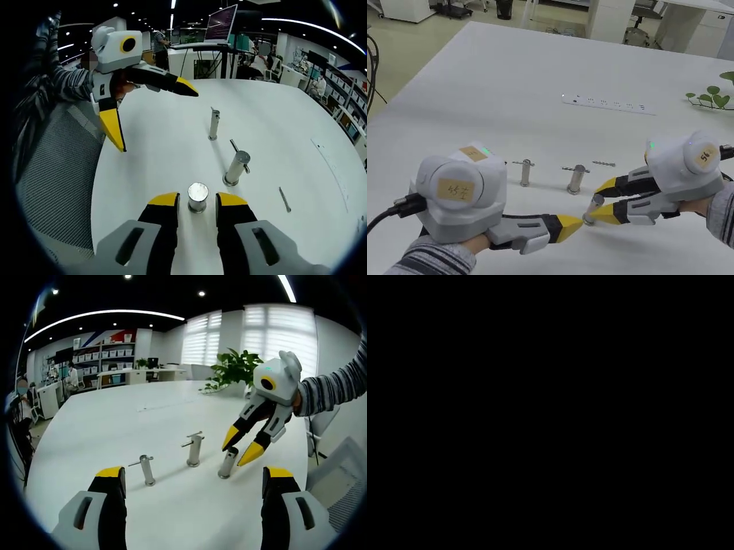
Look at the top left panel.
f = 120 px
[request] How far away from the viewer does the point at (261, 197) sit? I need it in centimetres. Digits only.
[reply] 15.2
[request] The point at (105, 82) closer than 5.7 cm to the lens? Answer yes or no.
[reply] No
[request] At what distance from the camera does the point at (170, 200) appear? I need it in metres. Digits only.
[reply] 0.094
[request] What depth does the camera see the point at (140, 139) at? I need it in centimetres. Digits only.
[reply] 24.5
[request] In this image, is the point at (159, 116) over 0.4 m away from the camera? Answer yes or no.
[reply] No
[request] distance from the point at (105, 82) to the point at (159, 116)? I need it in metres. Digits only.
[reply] 0.193
